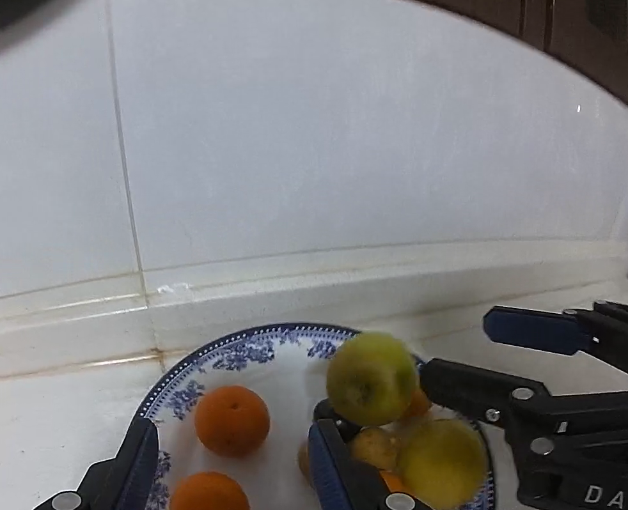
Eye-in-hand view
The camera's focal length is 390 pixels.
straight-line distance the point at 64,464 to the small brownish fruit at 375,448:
17.9cm
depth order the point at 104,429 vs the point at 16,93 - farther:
The point at 104,429
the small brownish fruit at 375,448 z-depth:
18.7cm
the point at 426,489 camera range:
16.2cm
